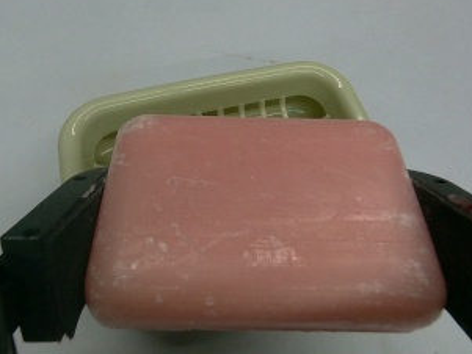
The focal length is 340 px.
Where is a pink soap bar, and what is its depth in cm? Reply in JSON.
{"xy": [262, 234], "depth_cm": 7.0}
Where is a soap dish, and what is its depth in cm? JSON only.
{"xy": [298, 90], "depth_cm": 15.3}
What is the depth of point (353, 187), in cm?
7.7
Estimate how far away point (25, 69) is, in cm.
18.0
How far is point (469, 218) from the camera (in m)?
0.069
